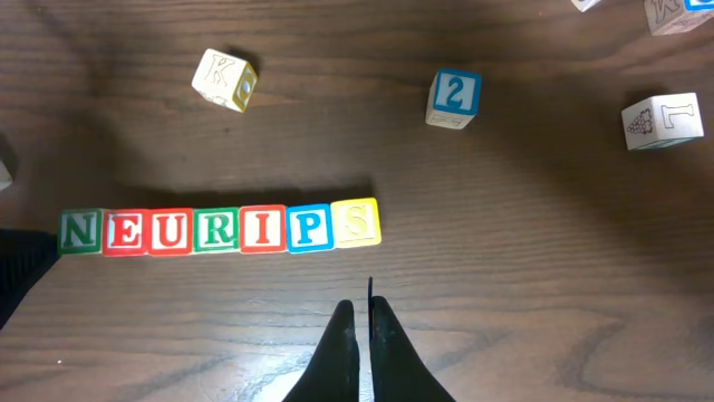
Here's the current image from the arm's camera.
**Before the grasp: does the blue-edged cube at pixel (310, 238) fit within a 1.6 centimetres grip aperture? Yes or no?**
no

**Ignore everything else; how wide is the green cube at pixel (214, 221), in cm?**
2.8 centimetres

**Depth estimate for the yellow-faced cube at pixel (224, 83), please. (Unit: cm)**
24.5 centimetres

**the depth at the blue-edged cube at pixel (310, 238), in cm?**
23.1 centimetres

